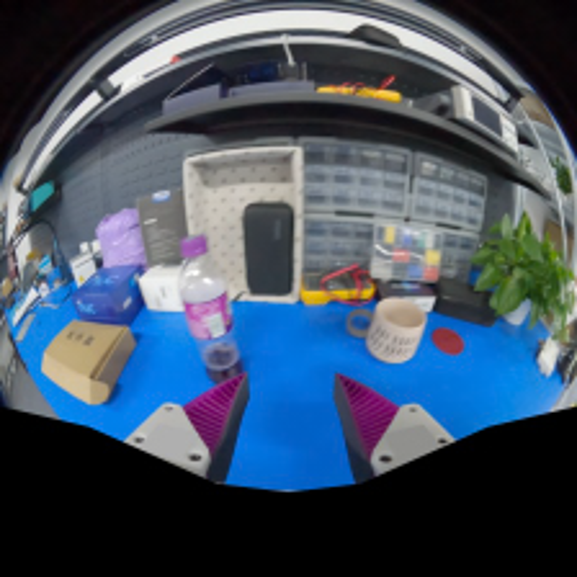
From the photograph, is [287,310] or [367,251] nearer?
[287,310]

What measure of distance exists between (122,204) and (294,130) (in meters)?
0.732

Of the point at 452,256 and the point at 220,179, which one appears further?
the point at 452,256

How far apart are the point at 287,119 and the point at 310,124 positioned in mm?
82

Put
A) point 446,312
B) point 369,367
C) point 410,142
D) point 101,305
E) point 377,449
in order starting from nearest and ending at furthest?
point 377,449, point 369,367, point 101,305, point 446,312, point 410,142

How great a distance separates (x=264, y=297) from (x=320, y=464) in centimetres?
39.7

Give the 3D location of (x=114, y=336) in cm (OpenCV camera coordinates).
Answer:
(-34.3, 9.5, 33.4)

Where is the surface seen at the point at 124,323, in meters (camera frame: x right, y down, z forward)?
(-0.398, 0.086, 0.433)

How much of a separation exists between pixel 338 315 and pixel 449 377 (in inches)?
11.02

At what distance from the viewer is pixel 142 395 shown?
0.295 m

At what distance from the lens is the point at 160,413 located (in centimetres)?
8.5

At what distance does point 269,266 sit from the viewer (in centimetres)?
49.6

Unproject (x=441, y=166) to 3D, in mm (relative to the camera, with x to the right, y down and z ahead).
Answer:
(386, -308, 405)

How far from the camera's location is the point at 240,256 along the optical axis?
568 millimetres

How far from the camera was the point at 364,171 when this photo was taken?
1.477ft

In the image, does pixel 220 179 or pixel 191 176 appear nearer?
pixel 191 176

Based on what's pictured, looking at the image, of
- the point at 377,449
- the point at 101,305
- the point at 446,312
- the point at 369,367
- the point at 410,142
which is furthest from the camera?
the point at 410,142

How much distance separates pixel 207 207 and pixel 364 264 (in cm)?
43.1

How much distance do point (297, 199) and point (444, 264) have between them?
472 millimetres

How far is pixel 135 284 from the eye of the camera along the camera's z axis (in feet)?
1.600

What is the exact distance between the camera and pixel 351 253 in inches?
22.26

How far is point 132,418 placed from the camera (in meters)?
0.249

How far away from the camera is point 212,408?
103 millimetres
